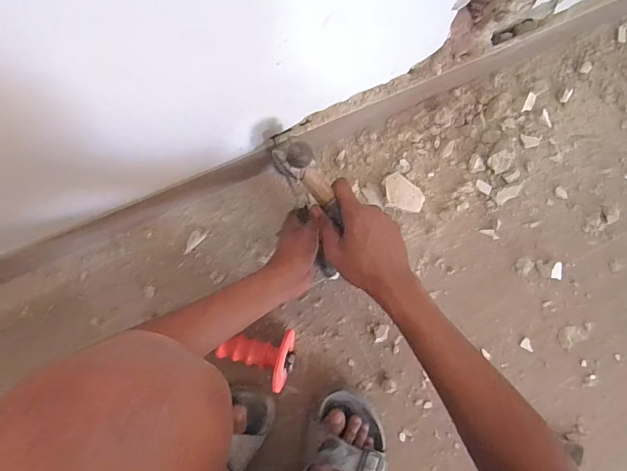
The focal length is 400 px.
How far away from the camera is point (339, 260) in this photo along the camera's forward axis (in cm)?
43.9

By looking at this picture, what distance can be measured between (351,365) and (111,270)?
0.351 metres

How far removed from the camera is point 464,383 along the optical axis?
0.365 meters

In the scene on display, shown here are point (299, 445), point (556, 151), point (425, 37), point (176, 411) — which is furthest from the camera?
point (556, 151)

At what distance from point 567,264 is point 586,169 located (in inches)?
6.29

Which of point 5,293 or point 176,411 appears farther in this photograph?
point 5,293

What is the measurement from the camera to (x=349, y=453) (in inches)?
20.03

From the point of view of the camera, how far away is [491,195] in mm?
595

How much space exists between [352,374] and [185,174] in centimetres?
34.8

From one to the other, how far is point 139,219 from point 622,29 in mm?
837

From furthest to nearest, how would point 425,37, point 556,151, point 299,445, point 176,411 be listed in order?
1. point 556,151
2. point 299,445
3. point 425,37
4. point 176,411

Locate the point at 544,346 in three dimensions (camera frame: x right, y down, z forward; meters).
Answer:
(0.347, 0.166, 0.576)

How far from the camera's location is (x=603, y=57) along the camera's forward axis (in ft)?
2.063

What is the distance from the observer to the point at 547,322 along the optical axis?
0.576 meters

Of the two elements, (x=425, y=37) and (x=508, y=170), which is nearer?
(x=425, y=37)

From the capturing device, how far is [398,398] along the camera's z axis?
1.850 feet

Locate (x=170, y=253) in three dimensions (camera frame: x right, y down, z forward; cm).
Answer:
(-19.4, 2.4, 57.5)

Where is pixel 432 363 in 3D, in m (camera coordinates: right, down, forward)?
(0.118, 0.125, 0.387)

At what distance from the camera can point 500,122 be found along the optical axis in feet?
2.004

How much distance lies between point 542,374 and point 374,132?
17.41 inches

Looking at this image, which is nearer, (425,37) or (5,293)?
(425,37)

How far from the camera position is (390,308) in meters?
0.412

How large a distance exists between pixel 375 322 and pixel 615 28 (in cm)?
64.6
